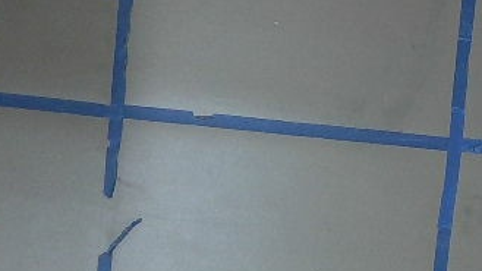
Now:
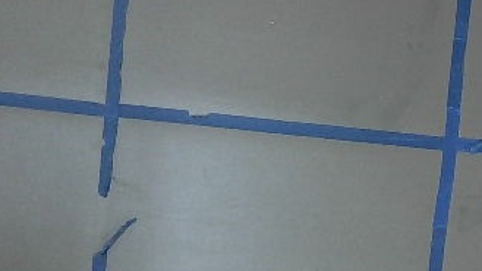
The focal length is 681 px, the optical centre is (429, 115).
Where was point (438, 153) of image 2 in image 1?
[442, 153]
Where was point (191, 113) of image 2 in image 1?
[195, 114]
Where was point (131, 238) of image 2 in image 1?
[136, 238]
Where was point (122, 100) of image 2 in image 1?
[127, 101]
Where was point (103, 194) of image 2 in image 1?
[108, 194]
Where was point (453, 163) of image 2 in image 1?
[457, 163]
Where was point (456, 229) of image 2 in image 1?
[460, 229]
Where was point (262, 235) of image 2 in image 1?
[267, 235]
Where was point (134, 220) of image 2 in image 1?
[139, 221]
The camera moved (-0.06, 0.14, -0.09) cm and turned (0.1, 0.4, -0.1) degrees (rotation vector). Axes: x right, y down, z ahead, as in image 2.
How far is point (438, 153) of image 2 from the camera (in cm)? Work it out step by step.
Match in image 1: (442, 153)
Lens distortion: small
Corrected for the turn = (442, 153) rotated by (-0.1, -0.4, 0.1) degrees = (437, 154)
Disparity in x = 437 - 438 = -1 px, too small to triangulate
Estimated depth ≈ 50.2 cm
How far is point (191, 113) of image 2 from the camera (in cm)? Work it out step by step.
Match in image 1: (195, 114)
Lens distortion: small
Corrected for the turn = (195, 114) rotated by (-0.1, -0.4, 0.1) degrees = (190, 115)
Disparity in y = 115 - 113 = 2 px, too small to triangulate
Estimated depth ≈ 49.5 cm
